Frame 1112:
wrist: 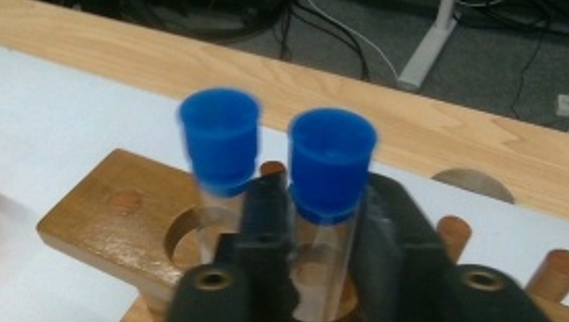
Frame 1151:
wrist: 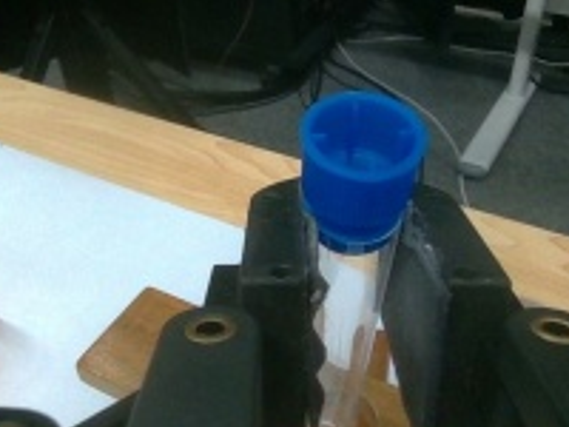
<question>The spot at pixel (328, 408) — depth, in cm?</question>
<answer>roughly 11.0 cm</answer>
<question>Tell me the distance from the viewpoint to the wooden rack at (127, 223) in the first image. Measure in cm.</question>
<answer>roughly 11.8 cm</answer>
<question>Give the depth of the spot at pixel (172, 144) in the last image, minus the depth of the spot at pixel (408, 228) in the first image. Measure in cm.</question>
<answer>37.9 cm</answer>
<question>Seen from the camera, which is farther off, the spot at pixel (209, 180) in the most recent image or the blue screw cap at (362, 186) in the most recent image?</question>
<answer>the spot at pixel (209, 180) in the most recent image</answer>
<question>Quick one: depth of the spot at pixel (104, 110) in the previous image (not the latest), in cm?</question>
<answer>roughly 29.3 cm</answer>
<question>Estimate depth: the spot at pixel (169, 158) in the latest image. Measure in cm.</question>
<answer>roughly 44.0 cm</answer>
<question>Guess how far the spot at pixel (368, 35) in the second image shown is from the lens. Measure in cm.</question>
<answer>roughly 196.3 cm</answer>
